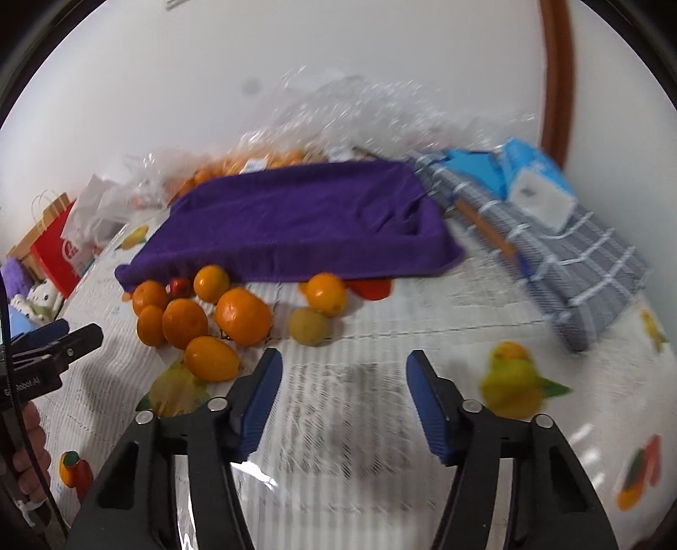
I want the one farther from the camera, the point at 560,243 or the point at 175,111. point at 175,111
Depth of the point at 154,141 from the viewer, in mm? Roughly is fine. 448
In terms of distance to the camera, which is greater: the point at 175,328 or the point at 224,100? point at 224,100
